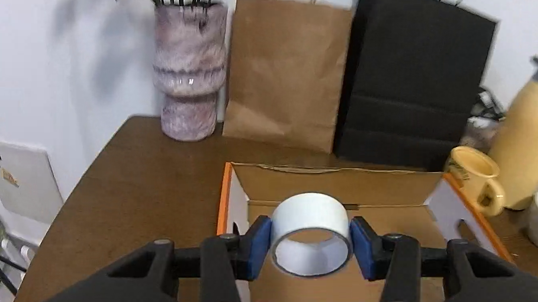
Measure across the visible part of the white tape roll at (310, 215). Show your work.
Actual size: about 3.7 cm
Opposite edges: (271, 235), (350, 235)
Apparent size = 350 - 271 = 79 px
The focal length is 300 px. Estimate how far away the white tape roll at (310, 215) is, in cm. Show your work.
Distance from the camera = focal length * actual size / apparent size = 300 * 3.7 / 79 = 14.1 cm
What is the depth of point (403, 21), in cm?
44.2
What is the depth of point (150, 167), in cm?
43.7
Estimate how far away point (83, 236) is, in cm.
29.1
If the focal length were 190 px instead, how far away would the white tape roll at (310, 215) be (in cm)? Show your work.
Distance from the camera = focal length * actual size / apparent size = 190 * 3.7 / 79 = 8.9 cm
